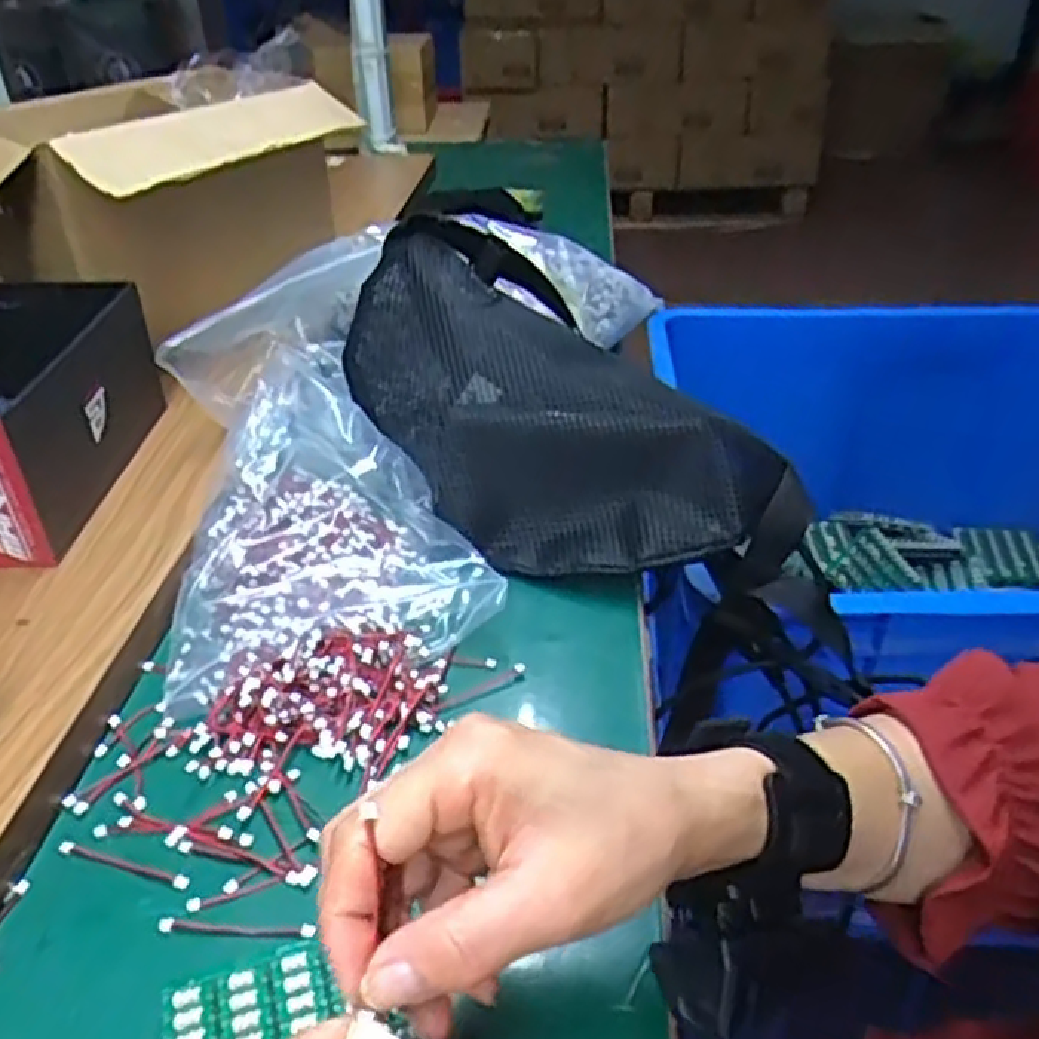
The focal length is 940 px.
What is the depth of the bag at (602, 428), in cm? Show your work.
Opposite edges: (390, 228), (759, 583)
Physical size ≈ 29.5 cm
Apparent size = √((759 - 390)² + (583 - 228)²) = 512 px
Distance from the camera = focal length × physical size / apparent size = 940 × 29.5 / 512 = 54.2 cm
